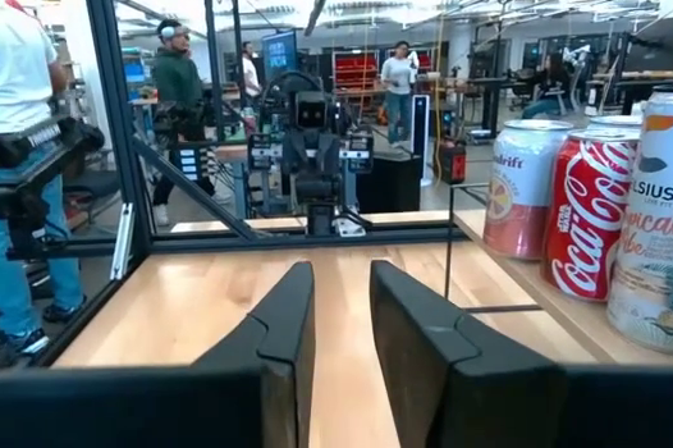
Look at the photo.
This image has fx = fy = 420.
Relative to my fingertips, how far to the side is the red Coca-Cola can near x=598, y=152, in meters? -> right by 0.191
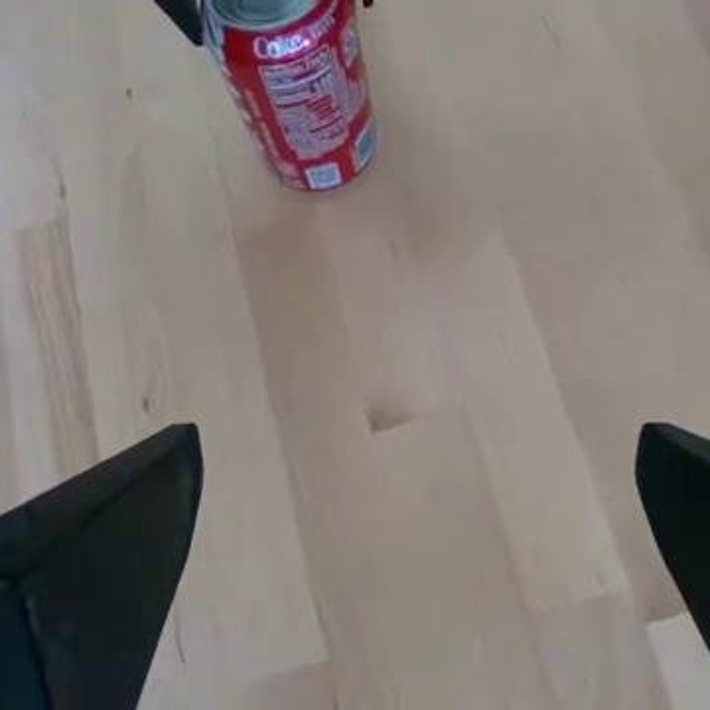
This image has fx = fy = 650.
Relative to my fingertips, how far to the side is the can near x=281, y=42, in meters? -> left by 0.043
